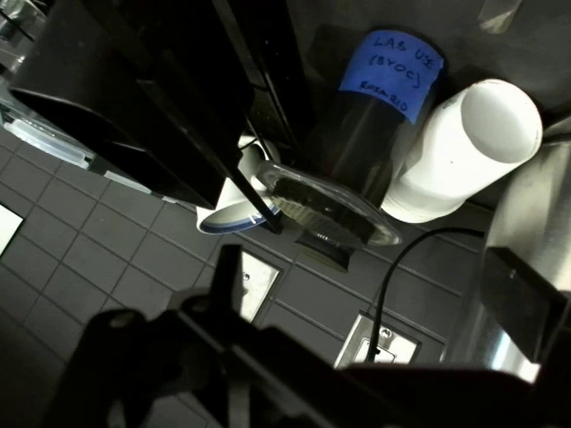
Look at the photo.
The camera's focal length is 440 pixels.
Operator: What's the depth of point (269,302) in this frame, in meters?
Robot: 0.478 meters, roughly.
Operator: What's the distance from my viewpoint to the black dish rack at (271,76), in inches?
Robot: 12.4 inches or so.
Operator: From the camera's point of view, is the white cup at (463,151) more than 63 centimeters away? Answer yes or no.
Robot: No
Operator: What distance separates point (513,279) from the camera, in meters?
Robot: Depth: 0.139 meters.
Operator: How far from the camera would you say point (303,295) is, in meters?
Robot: Around 0.470 meters.
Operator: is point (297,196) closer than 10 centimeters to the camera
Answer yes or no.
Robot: No
